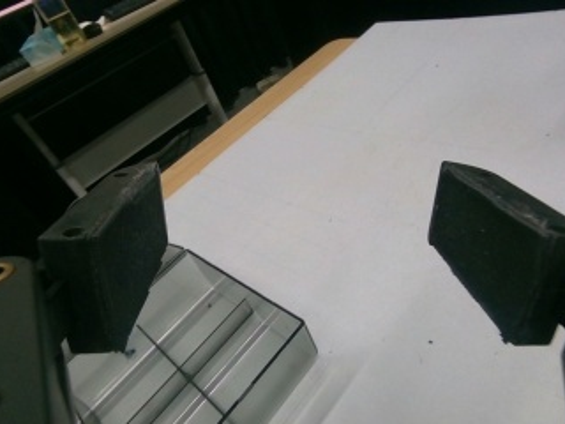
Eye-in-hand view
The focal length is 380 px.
Prompt: Report the depth value at the box at (214,348).
[A] 42.0 cm [B] 26.0 cm [C] 16.1 cm [D] 67.8 cm
Response: B

Prompt: Could you tell me how far apart the box at (214,348) and pixel (230,378) really are?
[A] 1.2 cm [B] 2.5 cm
Response: B

Prompt: Pixel (92,184) is how far from pixel (241,37)?
[A] 116.8 cm [B] 69.3 cm [C] 332.0 cm [D] 196.9 cm
Response: A

Prompt: Tell me the distance from the viewpoint to pixel (92,184).
[A] 104.6 cm [B] 407.2 cm [C] 164.5 cm [D] 258.8 cm
Response: C

Prompt: From where this photo was taken, how far away is pixel (535,207)?
[A] 4.6 cm [B] 8.2 cm
Response: B

Prompt: Depth of pixel (241,37) from the viewer?
[A] 216.4 cm [B] 340.6 cm
Response: A

Prompt: In this picture, how far from the camera is pixel (497,22)?
[A] 72.6 cm [B] 50.5 cm
Response: B

